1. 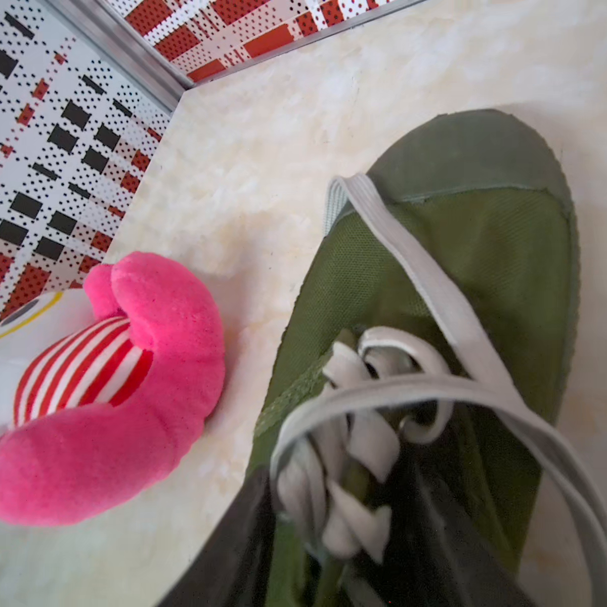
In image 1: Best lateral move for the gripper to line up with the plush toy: left.
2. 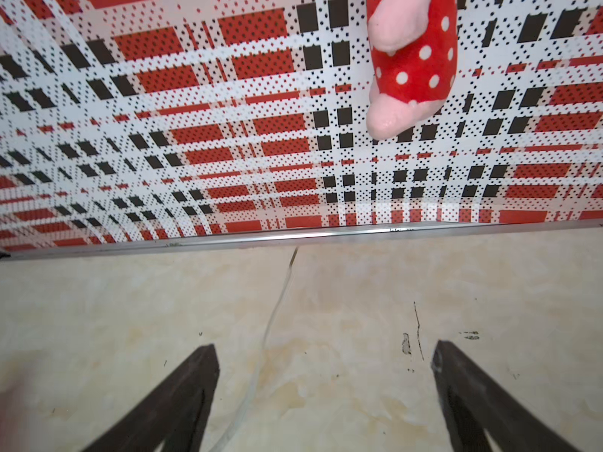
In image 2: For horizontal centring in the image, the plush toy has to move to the left.
